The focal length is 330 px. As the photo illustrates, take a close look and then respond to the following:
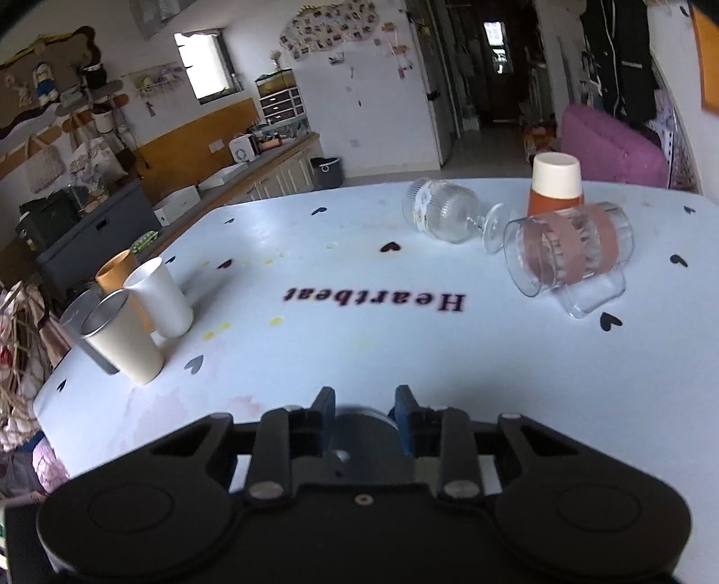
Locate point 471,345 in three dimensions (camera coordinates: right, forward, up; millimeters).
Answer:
(92, 283, -29)

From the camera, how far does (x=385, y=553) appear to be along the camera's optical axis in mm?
42

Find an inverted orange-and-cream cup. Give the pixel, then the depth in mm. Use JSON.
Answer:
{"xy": [556, 187], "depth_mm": 303}

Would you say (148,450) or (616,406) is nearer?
(148,450)

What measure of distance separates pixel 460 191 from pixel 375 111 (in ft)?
8.65

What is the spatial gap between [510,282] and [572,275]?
73 millimetres

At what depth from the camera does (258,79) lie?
7.808ft

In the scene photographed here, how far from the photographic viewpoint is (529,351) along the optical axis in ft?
0.85

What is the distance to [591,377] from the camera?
0.22 metres

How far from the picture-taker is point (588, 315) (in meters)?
0.27

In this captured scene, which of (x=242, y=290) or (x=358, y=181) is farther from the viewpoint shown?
(x=358, y=181)

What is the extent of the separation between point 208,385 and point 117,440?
0.473ft

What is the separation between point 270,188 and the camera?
7.680 feet

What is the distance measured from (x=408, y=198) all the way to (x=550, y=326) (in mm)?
230

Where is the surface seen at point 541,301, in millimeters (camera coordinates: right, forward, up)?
(172, 297, 10)

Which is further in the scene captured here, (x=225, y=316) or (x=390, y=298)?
(x=225, y=316)

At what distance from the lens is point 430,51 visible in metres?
2.29

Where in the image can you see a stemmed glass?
[443,216]

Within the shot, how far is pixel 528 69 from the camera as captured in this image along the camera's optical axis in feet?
9.57
